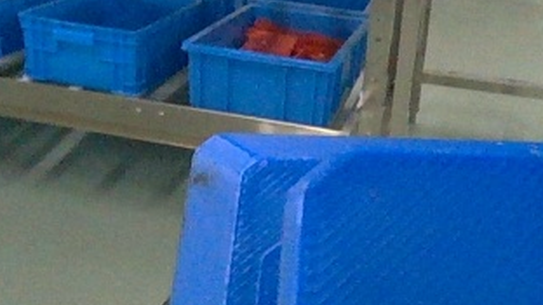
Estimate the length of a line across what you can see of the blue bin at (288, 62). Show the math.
Actual size ~ 42.1 cm
Opposite edges: (185, 48), (359, 73)
Size in the image = sqrt((359 - 185)**2 + (73 - 48)**2) = 176 px
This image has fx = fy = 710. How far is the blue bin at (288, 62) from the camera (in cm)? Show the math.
Distance from the camera = focal length * actual size / size in the image = 710 * 42.1 / 176 = 169.8 cm
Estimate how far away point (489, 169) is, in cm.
7.0
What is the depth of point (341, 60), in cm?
158.0
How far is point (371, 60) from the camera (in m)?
1.610
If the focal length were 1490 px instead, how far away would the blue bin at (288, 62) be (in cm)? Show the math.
Distance from the camera = focal length * actual size / size in the image = 1490 * 42.1 / 176 = 356.4 cm
